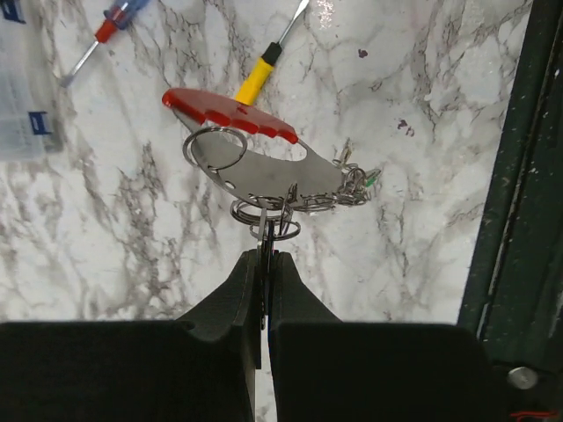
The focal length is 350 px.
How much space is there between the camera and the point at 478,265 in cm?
37.4

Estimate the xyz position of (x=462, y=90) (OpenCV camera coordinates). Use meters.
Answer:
(0.170, -0.119, 0.327)

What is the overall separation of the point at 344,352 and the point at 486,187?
1.233 feet

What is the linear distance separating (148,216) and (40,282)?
9.03 inches

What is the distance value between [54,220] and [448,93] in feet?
1.678

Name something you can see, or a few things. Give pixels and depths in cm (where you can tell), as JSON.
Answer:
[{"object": "keyring", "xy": [242, 212]}, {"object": "red curved band", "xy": [230, 114]}, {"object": "keys", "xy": [354, 180]}, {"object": "blue-and-red-handled screwdriver", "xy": [111, 26], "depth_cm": 36.1}, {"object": "yellow-handled screwdriver", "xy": [255, 77], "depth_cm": 34.8}]

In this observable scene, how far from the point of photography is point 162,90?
386 mm

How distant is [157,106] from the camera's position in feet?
1.290

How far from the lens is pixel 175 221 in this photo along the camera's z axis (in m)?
0.433

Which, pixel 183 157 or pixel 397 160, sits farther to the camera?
pixel 183 157

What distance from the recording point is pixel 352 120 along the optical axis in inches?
13.97

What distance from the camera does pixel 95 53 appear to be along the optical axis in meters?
0.390

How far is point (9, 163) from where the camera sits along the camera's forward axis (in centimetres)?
46.0

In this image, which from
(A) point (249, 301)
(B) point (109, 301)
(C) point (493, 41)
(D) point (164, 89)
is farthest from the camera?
(B) point (109, 301)

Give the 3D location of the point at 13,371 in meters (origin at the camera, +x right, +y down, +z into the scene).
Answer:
(-0.025, 0.014, 0.031)

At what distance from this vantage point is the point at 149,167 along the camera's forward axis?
1.372ft

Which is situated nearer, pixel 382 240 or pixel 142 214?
pixel 382 240

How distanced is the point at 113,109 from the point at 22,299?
0.351 m
